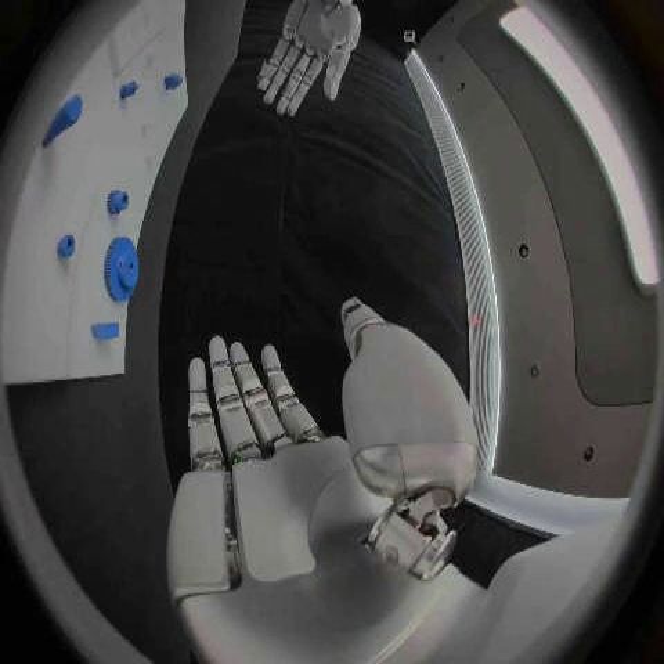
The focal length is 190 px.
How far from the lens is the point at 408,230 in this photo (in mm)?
853

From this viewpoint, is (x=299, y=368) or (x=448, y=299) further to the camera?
(x=448, y=299)

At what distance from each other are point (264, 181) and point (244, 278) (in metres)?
0.333

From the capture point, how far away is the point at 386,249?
79.2 centimetres

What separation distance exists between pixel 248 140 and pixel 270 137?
0.099 metres

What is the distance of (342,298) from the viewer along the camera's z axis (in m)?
0.695

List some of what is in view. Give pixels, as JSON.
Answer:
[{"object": "gear", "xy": [121, 267]}]

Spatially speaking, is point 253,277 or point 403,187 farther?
point 403,187

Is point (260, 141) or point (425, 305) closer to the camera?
point (260, 141)

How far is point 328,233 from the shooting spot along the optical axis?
2.288 ft

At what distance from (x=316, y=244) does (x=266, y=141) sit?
45.6 centimetres

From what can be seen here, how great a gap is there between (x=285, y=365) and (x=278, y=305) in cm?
16.8

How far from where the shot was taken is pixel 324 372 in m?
0.667

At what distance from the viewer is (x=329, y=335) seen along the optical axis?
0.680 meters

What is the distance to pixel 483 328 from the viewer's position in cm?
94.8

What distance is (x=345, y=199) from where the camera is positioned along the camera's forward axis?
2.413 ft

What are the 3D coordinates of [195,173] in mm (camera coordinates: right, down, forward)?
(-507, -490, 509)

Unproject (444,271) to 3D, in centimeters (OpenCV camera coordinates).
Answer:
(68.9, -27.9, 93.6)
